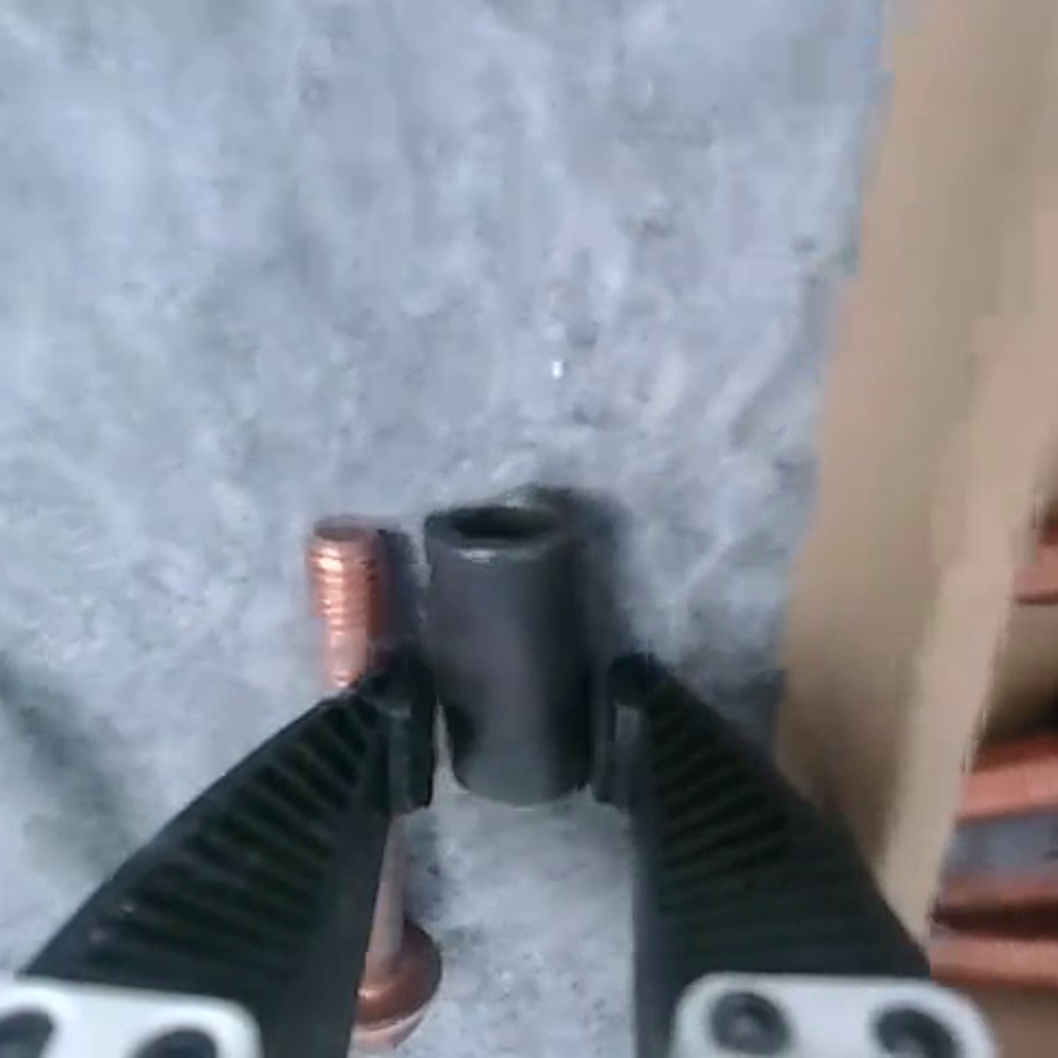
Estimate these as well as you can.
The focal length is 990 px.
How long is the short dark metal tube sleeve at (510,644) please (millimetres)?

35 mm end to end.

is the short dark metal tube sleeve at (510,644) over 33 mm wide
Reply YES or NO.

NO

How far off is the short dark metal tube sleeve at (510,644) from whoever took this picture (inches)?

It's 4.3 in away.

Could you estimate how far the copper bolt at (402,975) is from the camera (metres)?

It's 0.137 m away.

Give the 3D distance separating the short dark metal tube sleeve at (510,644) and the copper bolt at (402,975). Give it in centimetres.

They're about 5.9 cm apart.

